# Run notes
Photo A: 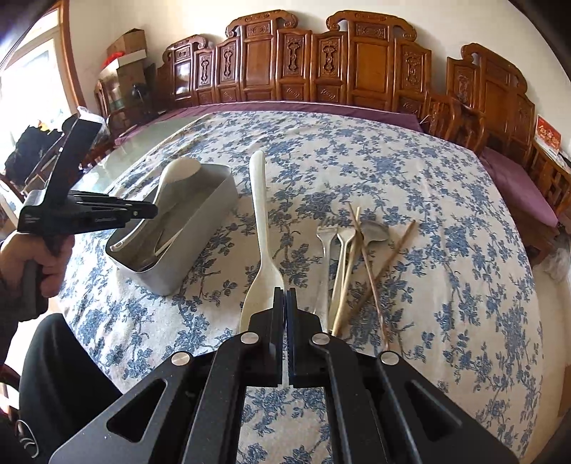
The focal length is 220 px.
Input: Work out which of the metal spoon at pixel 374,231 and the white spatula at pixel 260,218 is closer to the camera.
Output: the white spatula
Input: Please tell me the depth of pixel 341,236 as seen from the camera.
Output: approx. 10.1 inches
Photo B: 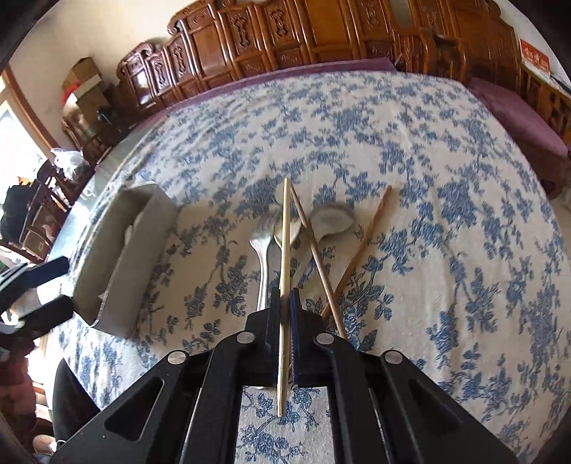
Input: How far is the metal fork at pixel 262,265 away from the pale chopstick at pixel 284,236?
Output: approx. 2.2 inches
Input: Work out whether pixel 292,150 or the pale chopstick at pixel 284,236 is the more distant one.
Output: pixel 292,150
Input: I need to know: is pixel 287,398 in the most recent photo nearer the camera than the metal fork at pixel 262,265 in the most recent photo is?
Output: yep
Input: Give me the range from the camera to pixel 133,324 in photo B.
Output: approx. 8.2 inches
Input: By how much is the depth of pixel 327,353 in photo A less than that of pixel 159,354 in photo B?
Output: 4.4 inches
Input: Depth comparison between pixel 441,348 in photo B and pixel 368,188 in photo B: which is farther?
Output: pixel 368,188 in photo B
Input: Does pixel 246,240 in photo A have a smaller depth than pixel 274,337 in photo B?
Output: nope
